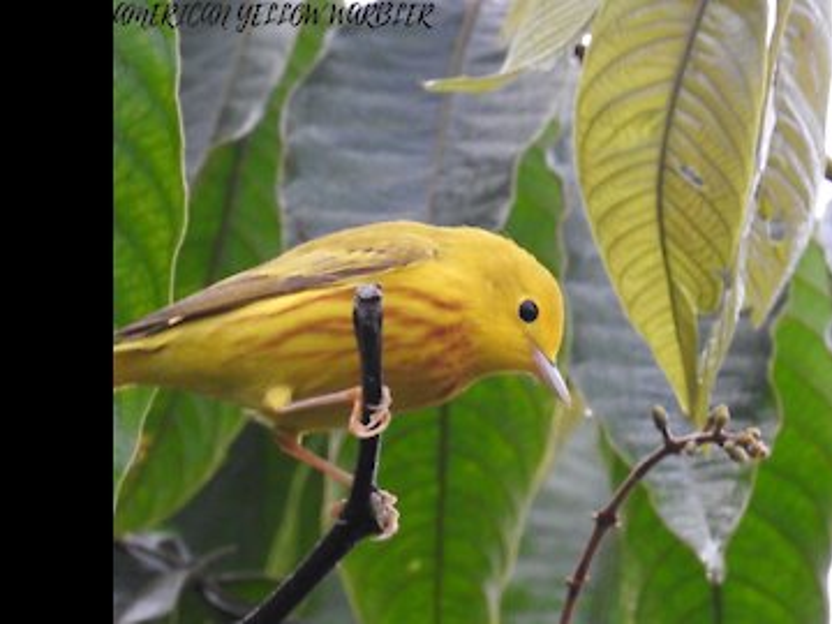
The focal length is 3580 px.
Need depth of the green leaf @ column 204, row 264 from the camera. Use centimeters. 83.0 centimeters
